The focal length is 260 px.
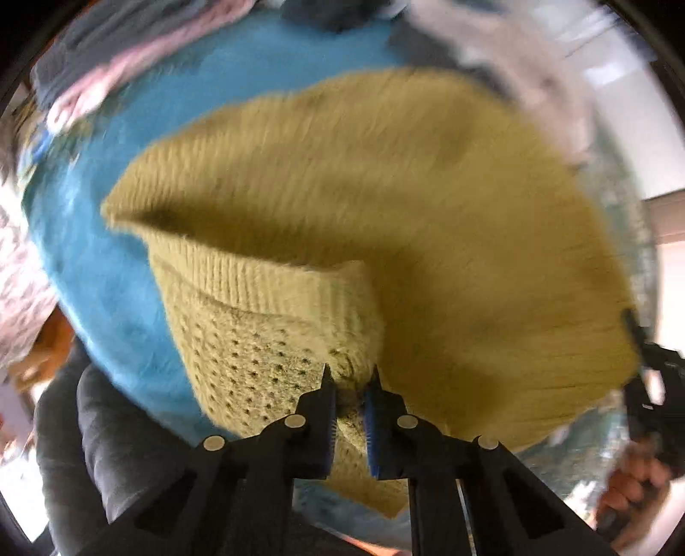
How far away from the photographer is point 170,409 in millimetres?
149

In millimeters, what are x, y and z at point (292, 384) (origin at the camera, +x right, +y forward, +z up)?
(-25, 119, -41)

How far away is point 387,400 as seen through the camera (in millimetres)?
88

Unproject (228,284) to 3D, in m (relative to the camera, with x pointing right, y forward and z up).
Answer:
(-0.057, 0.118, 0.007)

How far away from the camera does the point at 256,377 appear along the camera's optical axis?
4.74 inches

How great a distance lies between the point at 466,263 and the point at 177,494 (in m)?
0.179

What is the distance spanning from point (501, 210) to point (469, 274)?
0.196ft

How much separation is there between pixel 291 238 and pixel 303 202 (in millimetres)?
24

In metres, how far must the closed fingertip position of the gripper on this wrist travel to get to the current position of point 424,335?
0.056

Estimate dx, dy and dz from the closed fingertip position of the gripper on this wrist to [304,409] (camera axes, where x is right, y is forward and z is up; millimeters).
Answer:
(-14, -47, -3)

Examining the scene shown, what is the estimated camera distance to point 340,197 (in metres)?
0.157

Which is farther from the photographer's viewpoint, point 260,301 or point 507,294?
point 507,294

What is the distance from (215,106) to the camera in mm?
171

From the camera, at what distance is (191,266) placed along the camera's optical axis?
0.395 feet

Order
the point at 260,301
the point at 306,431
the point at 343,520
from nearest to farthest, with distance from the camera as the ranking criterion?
1. the point at 306,431
2. the point at 260,301
3. the point at 343,520

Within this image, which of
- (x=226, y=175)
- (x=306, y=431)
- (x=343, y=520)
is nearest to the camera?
(x=306, y=431)

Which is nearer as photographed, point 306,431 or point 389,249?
point 306,431

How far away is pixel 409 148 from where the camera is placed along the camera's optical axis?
162 millimetres

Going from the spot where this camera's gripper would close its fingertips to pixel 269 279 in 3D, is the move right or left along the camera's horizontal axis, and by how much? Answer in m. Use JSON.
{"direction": "left", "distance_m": 0.034}

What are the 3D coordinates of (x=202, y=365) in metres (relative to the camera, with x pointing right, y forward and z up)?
(-0.077, 0.124, -0.036)

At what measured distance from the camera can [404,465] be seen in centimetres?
6.2

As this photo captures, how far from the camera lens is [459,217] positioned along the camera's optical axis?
158mm

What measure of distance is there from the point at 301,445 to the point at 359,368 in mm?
45

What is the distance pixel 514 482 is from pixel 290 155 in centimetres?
20.0

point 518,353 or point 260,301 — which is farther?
point 518,353

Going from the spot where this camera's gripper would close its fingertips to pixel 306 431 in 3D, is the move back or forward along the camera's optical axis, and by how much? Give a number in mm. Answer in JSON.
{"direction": "back", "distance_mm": 58}

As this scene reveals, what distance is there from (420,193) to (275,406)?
0.155 meters
